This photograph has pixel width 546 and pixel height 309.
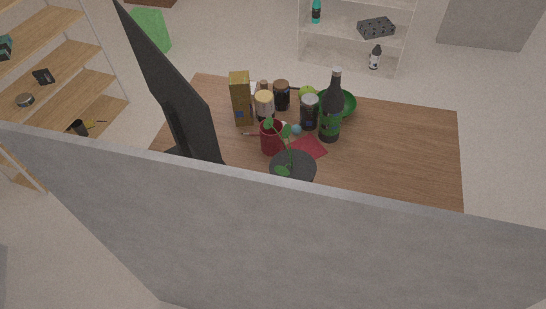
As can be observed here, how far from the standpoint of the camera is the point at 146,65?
3.424ft

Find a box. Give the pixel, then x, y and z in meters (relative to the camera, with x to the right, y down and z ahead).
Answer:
[241, 98], at (-0.111, -0.196, 1.213)

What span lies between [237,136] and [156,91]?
32.7 centimetres

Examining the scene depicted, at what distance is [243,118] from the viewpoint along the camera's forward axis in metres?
1.293

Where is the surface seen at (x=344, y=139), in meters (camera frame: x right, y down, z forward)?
(0.259, -0.055, 1.267)

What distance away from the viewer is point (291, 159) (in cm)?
102.5

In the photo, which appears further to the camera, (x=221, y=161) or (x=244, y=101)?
(x=244, y=101)

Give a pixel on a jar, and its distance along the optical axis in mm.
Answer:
(309, 111), 1212 mm

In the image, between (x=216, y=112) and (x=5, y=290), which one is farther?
(x=5, y=290)

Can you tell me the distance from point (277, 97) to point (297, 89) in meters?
0.168

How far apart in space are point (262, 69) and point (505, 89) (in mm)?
1728

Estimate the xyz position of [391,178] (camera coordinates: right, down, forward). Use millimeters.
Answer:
(392, 80, 1153)

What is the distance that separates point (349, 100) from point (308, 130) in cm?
21.9

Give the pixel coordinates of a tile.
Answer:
(309, 146)

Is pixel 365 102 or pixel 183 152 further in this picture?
pixel 365 102

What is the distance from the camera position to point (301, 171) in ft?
3.370

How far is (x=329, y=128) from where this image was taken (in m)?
1.195

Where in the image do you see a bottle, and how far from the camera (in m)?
(331, 109), 1.124 m

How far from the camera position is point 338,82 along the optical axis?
1.070m

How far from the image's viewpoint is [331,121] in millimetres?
1170

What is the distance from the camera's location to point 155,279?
1321 mm
